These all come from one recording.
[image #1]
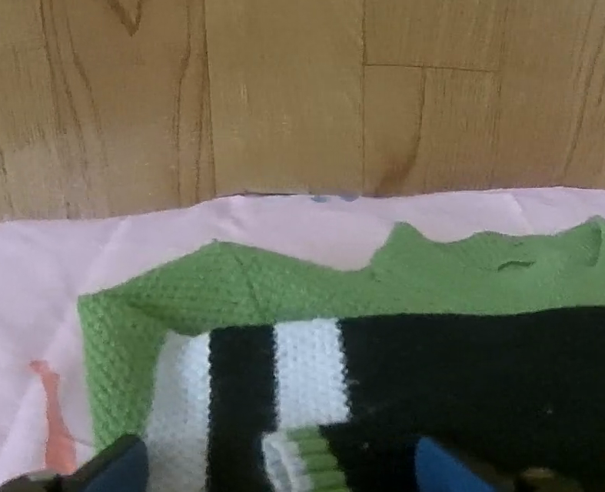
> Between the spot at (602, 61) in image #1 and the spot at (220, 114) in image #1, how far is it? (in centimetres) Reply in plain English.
Roughly 24.6 cm.
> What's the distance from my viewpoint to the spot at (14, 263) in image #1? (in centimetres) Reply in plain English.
About 26.2 cm.
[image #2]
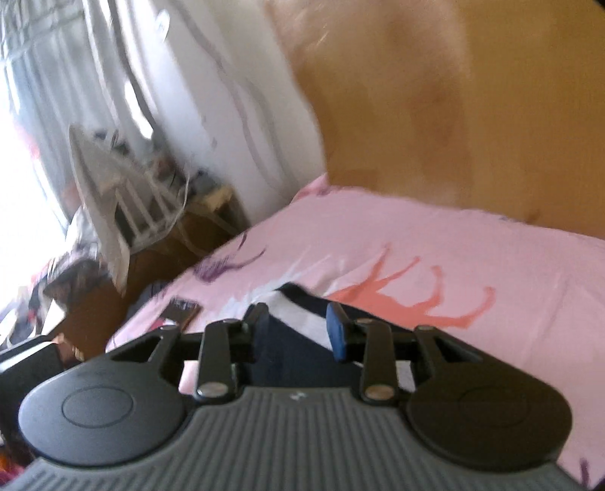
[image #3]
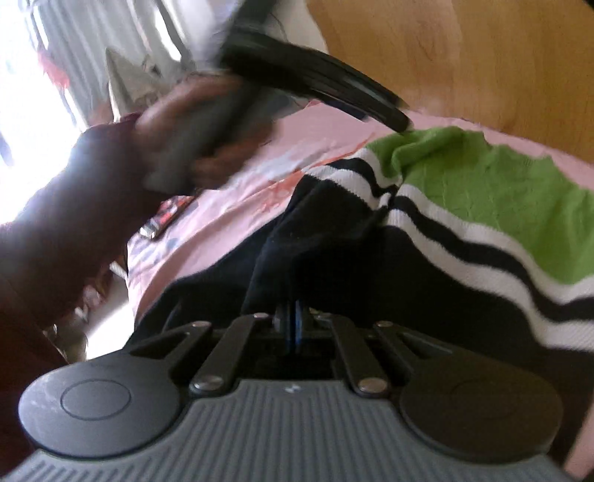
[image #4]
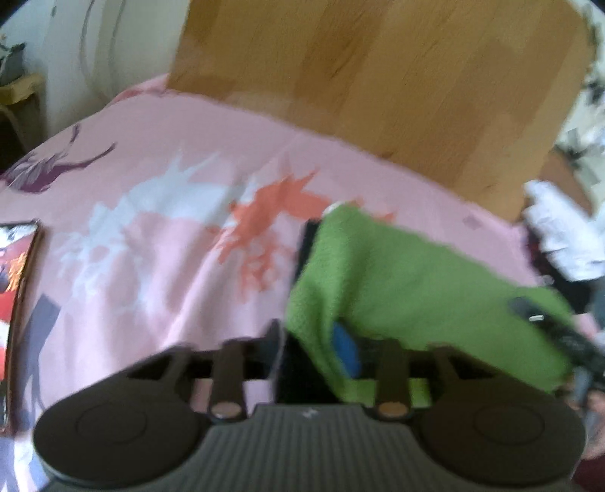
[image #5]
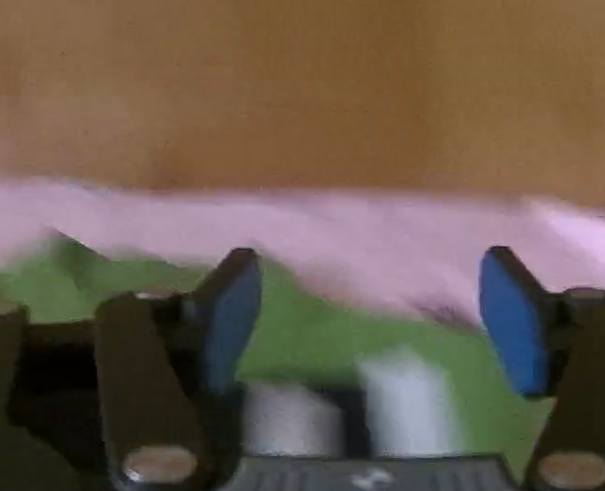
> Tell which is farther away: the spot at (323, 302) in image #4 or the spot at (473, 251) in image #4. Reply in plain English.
That would be the spot at (473, 251) in image #4.
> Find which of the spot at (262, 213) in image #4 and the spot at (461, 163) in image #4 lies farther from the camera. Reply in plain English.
Farther: the spot at (461, 163) in image #4
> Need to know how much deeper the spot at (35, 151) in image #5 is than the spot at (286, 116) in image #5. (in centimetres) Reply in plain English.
Something like 7.3 cm.
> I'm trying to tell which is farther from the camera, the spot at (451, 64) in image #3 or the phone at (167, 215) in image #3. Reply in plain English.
Probably the phone at (167, 215) in image #3.
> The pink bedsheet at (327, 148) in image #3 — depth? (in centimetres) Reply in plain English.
Maybe 49.6 cm.
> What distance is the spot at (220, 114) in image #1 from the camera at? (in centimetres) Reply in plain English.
Roughly 30.9 cm from the viewpoint.
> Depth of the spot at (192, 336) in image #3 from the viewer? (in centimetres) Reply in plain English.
I'd estimate 7.8 cm.
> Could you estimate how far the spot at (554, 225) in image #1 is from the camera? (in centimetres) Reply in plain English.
About 31.1 cm.
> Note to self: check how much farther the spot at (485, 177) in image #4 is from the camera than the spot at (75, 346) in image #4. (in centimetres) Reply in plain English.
Around 37.5 cm, I think.
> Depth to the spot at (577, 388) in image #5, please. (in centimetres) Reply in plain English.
About 7.3 cm from the camera.
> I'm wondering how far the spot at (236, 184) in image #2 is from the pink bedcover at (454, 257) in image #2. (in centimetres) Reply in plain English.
roughly 56.3 cm
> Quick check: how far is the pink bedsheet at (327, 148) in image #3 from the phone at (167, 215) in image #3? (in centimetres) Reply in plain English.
The distance is about 32.3 cm.
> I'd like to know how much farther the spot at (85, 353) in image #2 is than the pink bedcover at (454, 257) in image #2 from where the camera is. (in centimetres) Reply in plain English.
The spot at (85, 353) in image #2 is 20.4 cm farther back.
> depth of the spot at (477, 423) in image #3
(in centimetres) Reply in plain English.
The spot at (477, 423) in image #3 sits about 3.8 cm away.
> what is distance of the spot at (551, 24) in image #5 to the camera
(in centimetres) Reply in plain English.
Approximately 33.0 cm.
